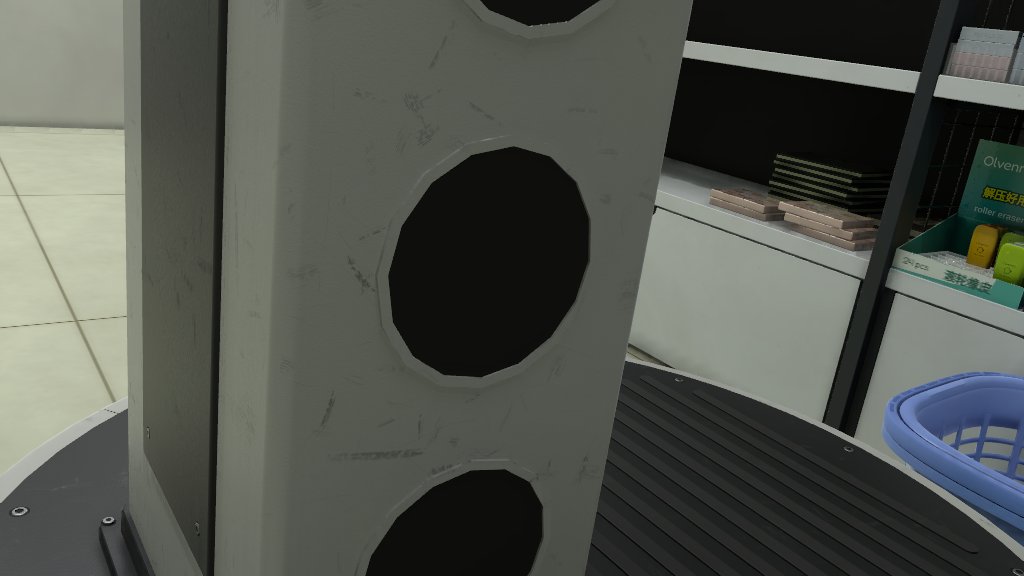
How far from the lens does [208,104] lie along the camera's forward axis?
218 mm

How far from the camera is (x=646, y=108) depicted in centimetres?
23.8

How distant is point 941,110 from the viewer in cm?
100.0

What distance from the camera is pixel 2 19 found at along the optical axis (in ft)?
8.147

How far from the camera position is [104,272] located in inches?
57.93

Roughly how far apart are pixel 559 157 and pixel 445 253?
0.041m

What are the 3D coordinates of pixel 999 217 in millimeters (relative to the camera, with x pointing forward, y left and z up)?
(1062, -629, 91)

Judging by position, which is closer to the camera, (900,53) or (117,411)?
(117,411)

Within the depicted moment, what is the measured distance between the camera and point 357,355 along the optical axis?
0.687 ft

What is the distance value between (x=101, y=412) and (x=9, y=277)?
1092 millimetres

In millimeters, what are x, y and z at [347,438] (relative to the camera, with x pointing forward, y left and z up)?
(216, 43, -39)

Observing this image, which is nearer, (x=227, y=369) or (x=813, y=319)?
(x=227, y=369)

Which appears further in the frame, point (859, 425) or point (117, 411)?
point (859, 425)

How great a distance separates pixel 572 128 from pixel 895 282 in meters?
0.947

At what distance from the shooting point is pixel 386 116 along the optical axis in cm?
19.2

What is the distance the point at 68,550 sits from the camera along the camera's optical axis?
0.369m

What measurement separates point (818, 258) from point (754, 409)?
23.15 inches

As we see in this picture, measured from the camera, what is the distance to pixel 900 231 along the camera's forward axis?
1039 millimetres

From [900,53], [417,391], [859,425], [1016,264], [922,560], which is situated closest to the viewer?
[417,391]

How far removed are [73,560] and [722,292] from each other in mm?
1057

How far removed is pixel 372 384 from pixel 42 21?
9.355 feet

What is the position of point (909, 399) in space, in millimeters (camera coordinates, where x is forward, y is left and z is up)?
(789, -380, -107)

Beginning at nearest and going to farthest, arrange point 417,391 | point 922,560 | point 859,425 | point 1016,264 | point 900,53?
1. point 417,391
2. point 922,560
3. point 1016,264
4. point 859,425
5. point 900,53
